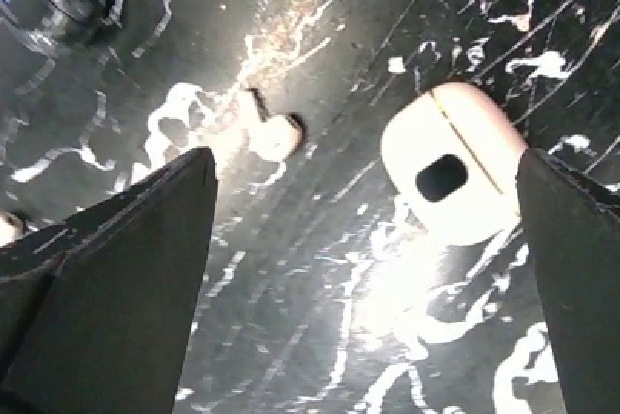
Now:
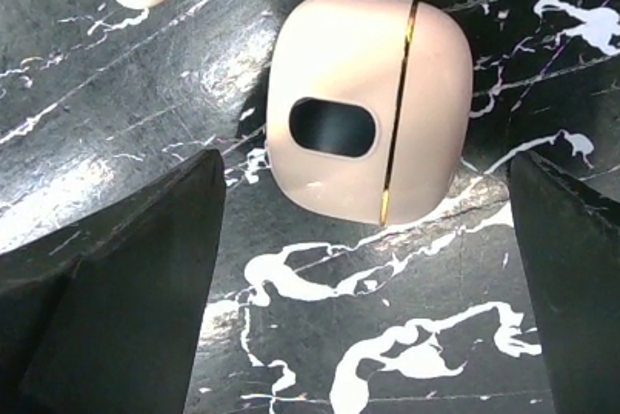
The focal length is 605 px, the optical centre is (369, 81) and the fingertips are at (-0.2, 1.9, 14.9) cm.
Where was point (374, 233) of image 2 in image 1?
[477, 260]
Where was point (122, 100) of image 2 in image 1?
[283, 231]
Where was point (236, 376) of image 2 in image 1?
out of view
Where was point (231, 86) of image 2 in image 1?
[348, 192]
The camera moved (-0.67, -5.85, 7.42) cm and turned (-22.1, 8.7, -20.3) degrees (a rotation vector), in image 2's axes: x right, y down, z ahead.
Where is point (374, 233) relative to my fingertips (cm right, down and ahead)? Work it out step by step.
In image 1: (477, 260)
Lens distortion: small
With the camera's turn undone = (477, 260) rotated by (22.1, -8.7, 20.3) degrees = (357, 34)
Parallax in y = 34 - 233 = -199 px
Pixels from centre = 34 - 81 = -47 px
Depth = (focal length · move down - pixels from centre · move ahead) / parallax = (605 · (-5.85) - (-47) · 7.42) / (-199) = (-3539.25 - (-348.74)) / (-199) = -3190.51 / (-199) = 16.0 cm
Right of the camera = (x - centre x) · depth / focal length = (374 - 369) · 16.0 / 605 = 0.1 cm
Down from the camera = (y - centre y) · depth / focal length = (233 - 81) · 16.0 / 605 = 4.0 cm
Offset = (right, down, depth) - fingertips = (0.1, 4.0, 16.0) - (-0.2, 1.9, 14.9) = (0.3, 2.1, 1.1) cm
Would closing now pinch that exact spot? no
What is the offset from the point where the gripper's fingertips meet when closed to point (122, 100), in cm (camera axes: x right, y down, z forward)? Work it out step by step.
In image 1: (283, 231)
Lens distortion: small
With the camera's turn undone = (283, 231) rotated by (22.1, -8.7, 20.3) degrees = (182, -57)
Parallax in y = -57 - 100 = -157 px
Pixels from centre = -57 - 81 = -138 px
Depth = (focal length · move down - pixels from centre · move ahead) / parallax = (605 · (-5.85) - (-138) · 7.42) / (-157) = (-3539.25 - (-1023.96)) / (-157) = -2515.29 / (-157) = 16.0 cm
Right of the camera = (x - centre x) · depth / focal length = (122 - 369) · 16.0 / 605 = -6.5 cm
Down from the camera = (y - centre y) · depth / focal length = (100 - 81) · 16.0 / 605 = 0.5 cm
Offset = (right, down, depth) - fingertips = (-6.5, 0.5, 16.0) - (-0.2, 1.9, 14.9) = (-6.3, -1.4, 1.1) cm
Would closing now pinch that exact spot? no
